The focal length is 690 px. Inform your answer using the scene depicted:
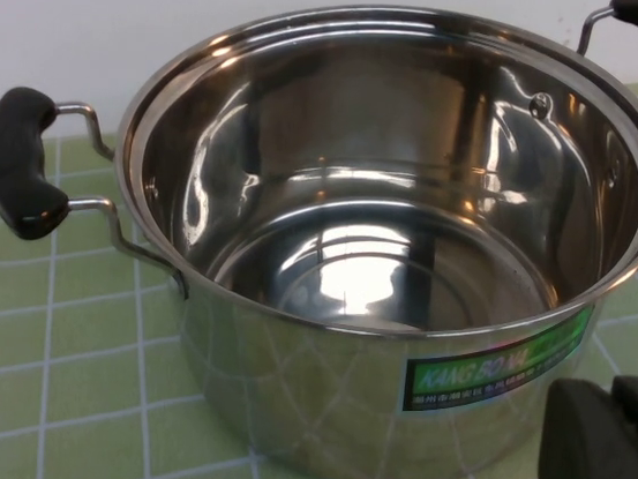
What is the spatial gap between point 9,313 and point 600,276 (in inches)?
12.44

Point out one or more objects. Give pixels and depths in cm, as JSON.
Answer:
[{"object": "pot", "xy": [388, 233], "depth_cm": 44.2}]

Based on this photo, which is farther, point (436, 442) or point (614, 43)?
point (614, 43)

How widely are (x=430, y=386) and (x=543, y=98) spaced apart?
191 millimetres

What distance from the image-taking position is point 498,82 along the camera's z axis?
1.258 feet

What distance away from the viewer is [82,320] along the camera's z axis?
1.298 ft

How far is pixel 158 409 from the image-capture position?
351 mm

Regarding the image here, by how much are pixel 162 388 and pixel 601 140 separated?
0.824 ft

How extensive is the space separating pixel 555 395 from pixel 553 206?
28.9 cm

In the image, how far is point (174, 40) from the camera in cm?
49.0

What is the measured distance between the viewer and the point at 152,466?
328 mm

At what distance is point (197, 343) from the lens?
0.292 metres

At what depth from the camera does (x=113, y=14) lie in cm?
46.7

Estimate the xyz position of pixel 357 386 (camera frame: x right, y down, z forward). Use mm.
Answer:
(14, 52, 248)

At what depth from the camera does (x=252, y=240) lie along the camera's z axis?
42.5cm

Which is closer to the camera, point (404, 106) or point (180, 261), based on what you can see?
point (180, 261)

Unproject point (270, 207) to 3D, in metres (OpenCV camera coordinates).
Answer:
(-0.030, -0.020, 0.431)

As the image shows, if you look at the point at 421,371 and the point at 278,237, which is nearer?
the point at 421,371
